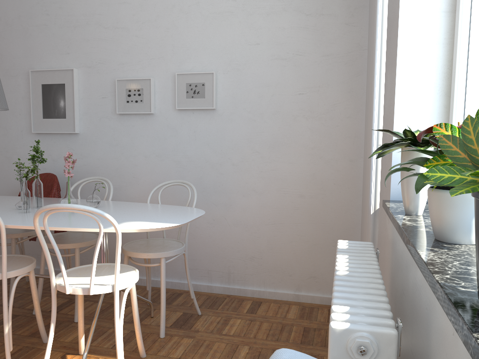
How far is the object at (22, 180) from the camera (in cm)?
248.7
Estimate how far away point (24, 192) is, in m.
2.312
